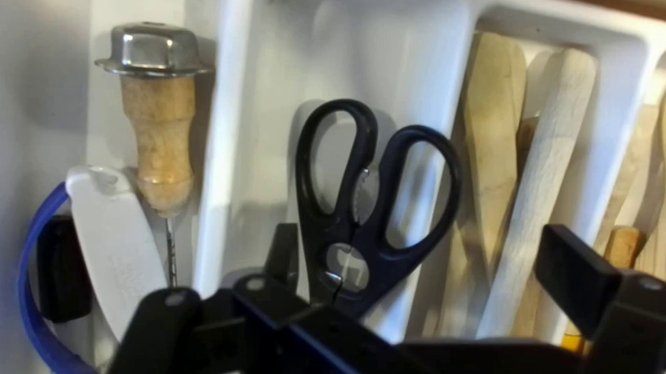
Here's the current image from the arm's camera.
Operator: Tell me if the point at x=500, y=357 is beyond 20 centimetres from the camera.
Robot: No
Operator: Tell me if the point at x=360, y=306 is beyond 50 centimetres from the camera.
Robot: No
Operator: Tell me if the point at x=168, y=351 is beyond 20 centimetres from the camera.
Robot: No
Operator: Tell me if the point at x=568, y=127 is beyond 10 centimetres from the camera.
Robot: Yes
Operator: Tell me if the point at x=54, y=183 is beyond 50 centimetres from the camera.
Robot: No
Operator: Tell me if the point at x=442, y=359 is beyond 4 centimetres from the camera.
Robot: Yes
